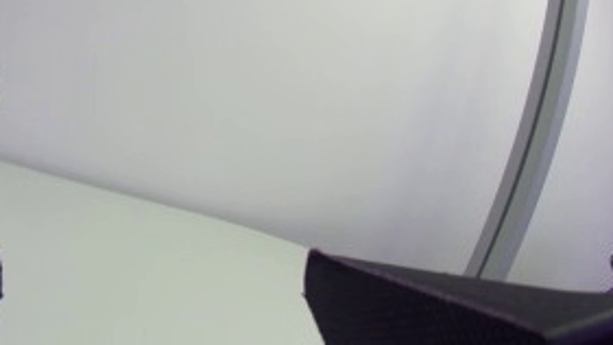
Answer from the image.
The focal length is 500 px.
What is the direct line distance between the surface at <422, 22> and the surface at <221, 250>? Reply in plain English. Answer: They're about 529 mm apart.
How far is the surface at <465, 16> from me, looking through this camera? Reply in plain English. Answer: 885 mm from the camera.
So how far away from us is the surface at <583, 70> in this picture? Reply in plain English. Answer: Its depth is about 1015 mm.
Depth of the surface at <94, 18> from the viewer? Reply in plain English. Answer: The depth is 691 mm.
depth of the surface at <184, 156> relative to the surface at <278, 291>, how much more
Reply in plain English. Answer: 174 mm more distance.
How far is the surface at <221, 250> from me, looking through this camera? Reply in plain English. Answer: Roughly 688 mm.
